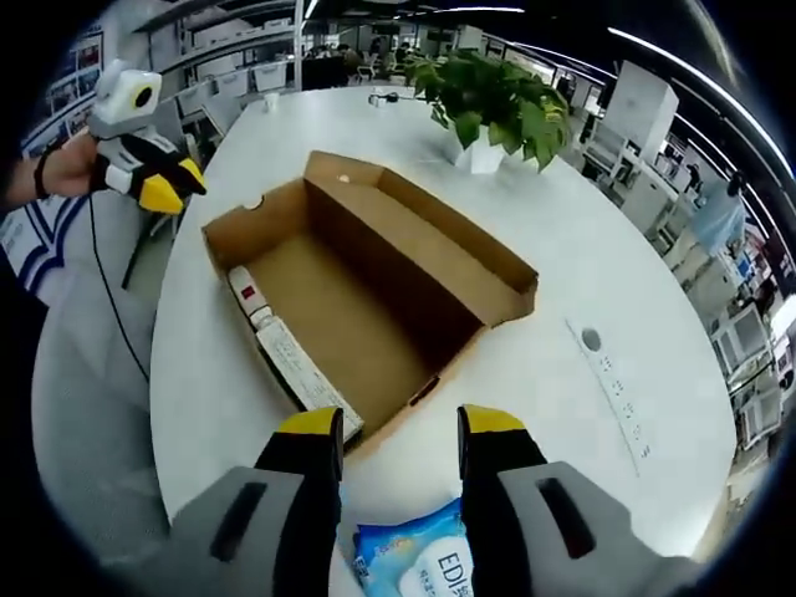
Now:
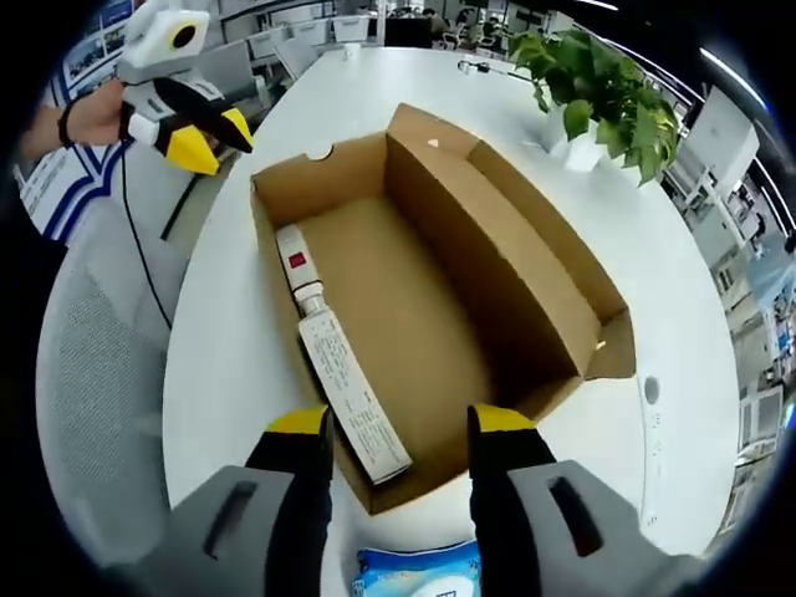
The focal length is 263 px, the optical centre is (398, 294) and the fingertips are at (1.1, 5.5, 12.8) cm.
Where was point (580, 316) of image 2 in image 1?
[489, 289]
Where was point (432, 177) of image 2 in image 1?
[345, 209]
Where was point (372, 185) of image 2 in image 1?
[299, 224]
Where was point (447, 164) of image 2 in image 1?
[358, 195]
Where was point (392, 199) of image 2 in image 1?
[317, 233]
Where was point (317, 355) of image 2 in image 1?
[273, 352]
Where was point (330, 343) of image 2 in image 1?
[282, 342]
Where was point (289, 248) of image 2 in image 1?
[240, 284]
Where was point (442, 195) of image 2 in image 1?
[356, 223]
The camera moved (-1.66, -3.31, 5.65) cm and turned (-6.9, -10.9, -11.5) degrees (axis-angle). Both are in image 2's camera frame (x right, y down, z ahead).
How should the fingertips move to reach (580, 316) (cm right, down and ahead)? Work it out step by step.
Same point in image 1: (489, 289)
Lens distortion: too large to triangulate
Depth by eye ~ 19.5 cm
Right of the camera ~ 16.3 cm
Down from the camera ~ 2.0 cm
From the fingertips = (right, down, depth) - fingertips = (16.3, 2.0, 19.5) - (1.1, 5.5, 12.8) = (15.2, -3.5, 6.7) cm
Between the fingers? no
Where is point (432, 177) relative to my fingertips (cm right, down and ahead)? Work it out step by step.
Same point in image 1: (345, 209)
Lens distortion: too large to triangulate
Depth by eye ~ 21.3 cm
Right of the camera ~ 2.9 cm
Down from the camera ~ -10.2 cm
From the fingertips = (right, down, depth) - fingertips = (2.9, -10.2, 21.3) - (1.1, 5.5, 12.8) = (1.8, -15.7, 8.5) cm
Between the fingers? no
